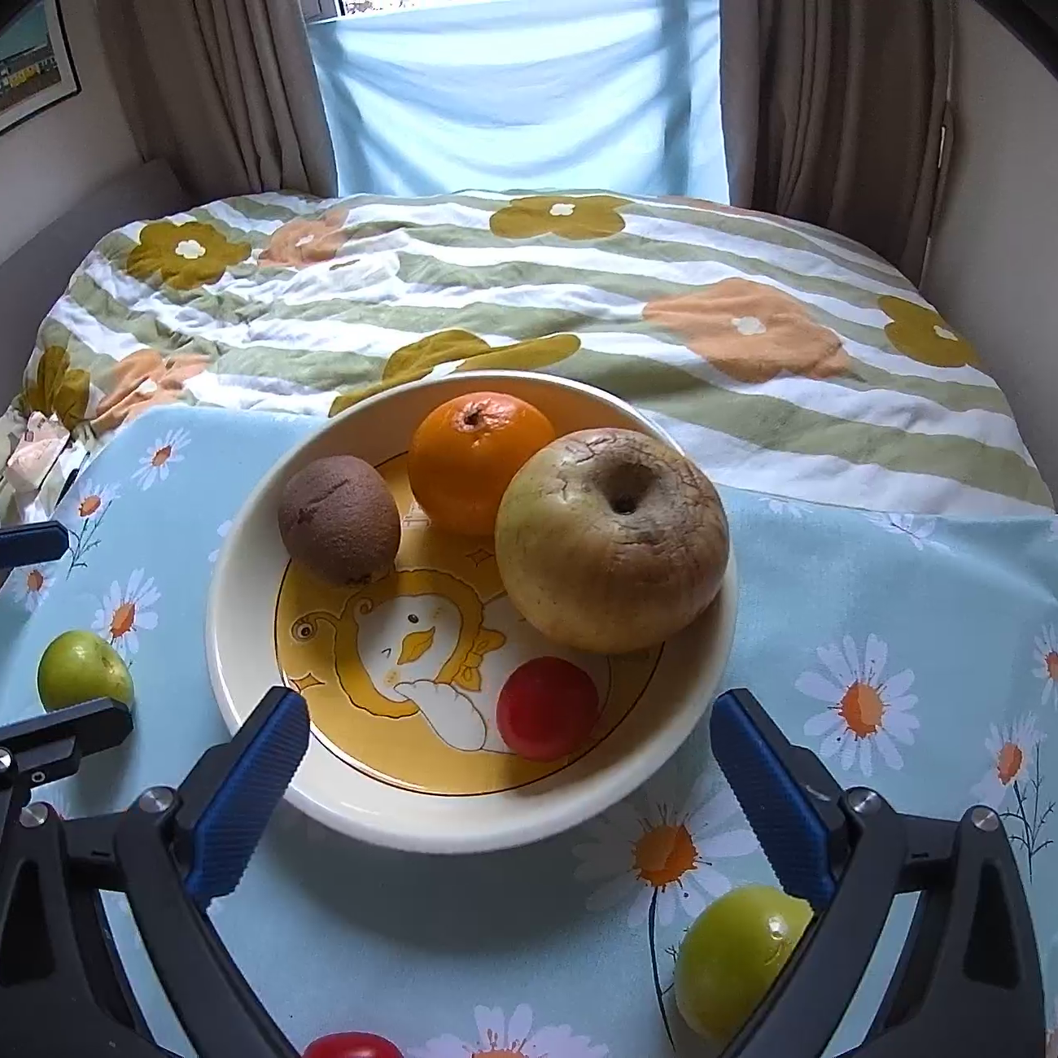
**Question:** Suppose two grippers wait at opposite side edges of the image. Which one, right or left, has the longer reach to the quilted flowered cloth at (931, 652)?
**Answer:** left

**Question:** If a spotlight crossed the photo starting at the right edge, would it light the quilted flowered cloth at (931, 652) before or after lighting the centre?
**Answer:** before

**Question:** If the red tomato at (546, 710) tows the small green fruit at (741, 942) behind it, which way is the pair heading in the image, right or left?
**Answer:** left

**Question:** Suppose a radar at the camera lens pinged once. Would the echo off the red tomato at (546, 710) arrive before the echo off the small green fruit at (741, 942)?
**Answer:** no

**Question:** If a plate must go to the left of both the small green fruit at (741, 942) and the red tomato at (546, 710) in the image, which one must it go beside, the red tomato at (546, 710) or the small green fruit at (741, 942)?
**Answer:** the red tomato

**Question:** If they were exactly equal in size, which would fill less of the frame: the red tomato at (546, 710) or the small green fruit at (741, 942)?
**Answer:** the red tomato

